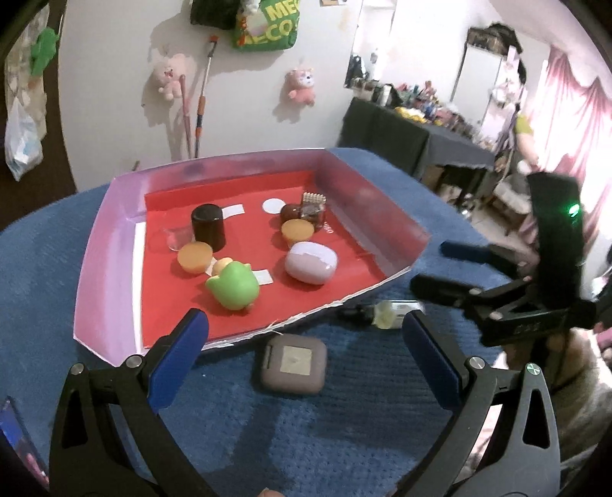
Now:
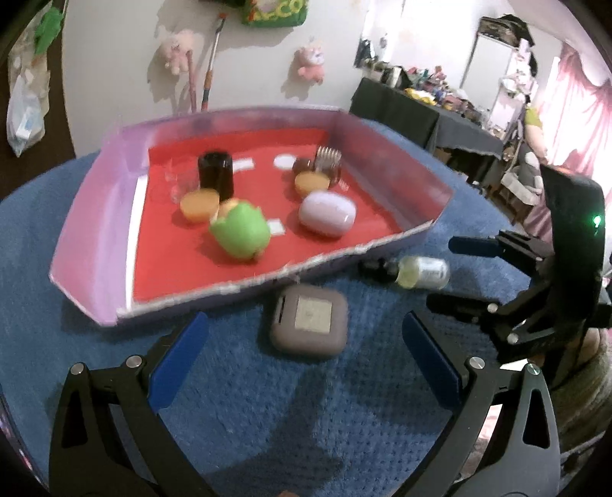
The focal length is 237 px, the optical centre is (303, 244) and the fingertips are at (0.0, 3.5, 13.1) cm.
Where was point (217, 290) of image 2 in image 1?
[214, 345]
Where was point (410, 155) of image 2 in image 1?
[391, 198]
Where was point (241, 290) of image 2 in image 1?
[234, 344]
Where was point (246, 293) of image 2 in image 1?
[239, 344]
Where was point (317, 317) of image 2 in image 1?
[299, 362]
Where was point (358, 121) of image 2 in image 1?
[342, 161]
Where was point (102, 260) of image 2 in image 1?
[111, 311]
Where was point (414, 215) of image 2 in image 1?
[395, 256]
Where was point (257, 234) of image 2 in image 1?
[247, 290]
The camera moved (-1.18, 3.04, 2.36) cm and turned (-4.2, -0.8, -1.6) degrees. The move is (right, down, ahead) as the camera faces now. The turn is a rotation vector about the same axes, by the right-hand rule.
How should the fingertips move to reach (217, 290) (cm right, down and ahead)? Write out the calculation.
Same point in image 1: (214, 345)
Lens distortion: too large to triangulate
Depth ≈ 11.9 cm
Right of the camera ≈ -4.6 cm
Down from the camera ≈ 2.5 cm
Offset = (right, down, depth) - fingertips = (-4.6, 2.5, 11.9) - (0.0, 3.5, 13.1) = (-4.6, -1.0, -1.2) cm
Between the fingers? maybe
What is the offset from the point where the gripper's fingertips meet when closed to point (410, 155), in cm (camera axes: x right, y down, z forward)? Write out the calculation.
Same point in image 1: (391, 198)
Lens distortion: too large to triangulate
Depth ≈ 23.0 cm
Right of the camera ≈ 11.8 cm
Down from the camera ≈ -9.9 cm
Offset = (right, down, depth) - fingertips = (11.8, -9.9, 23.0) - (0.0, 3.5, 13.1) = (11.8, -13.4, 9.9) cm
Between the fingers? no
